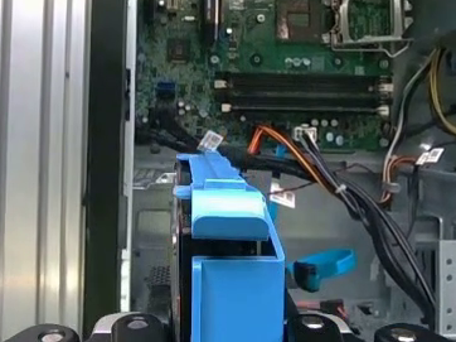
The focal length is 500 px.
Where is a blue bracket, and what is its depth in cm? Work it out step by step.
Pixel: (238, 290)
Edge pixels: (191, 269), (284, 261)
Apparent size = √((284 − 191)² + (269 − 261)²) = 93 px
Real size ≈ 2.1 cm
Depth = focal length × real size / apparent size = 500 × 2.1 / 93 = 11.3 cm
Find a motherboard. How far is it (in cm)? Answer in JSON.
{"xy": [271, 6], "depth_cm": 46.0}
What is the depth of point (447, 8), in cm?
37.9
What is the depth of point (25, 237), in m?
0.464
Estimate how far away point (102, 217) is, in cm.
29.2
